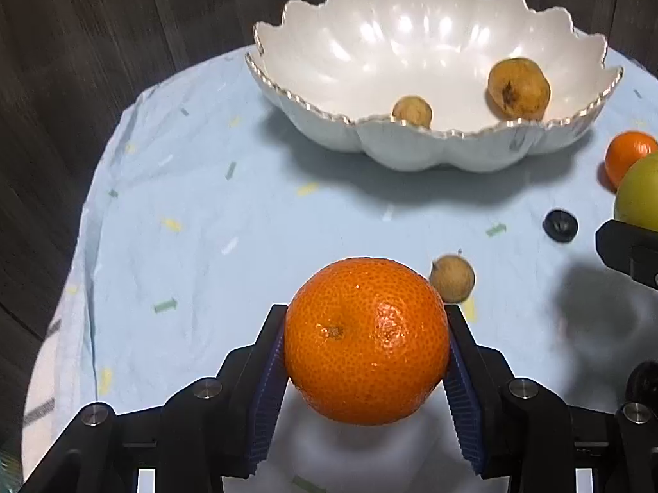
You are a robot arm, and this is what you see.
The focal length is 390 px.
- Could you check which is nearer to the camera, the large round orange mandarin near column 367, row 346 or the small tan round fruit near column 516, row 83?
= large round orange mandarin
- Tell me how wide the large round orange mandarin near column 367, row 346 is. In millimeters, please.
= 41
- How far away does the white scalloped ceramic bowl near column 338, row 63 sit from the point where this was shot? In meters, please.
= 0.34
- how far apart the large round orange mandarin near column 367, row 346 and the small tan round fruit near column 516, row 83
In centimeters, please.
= 24
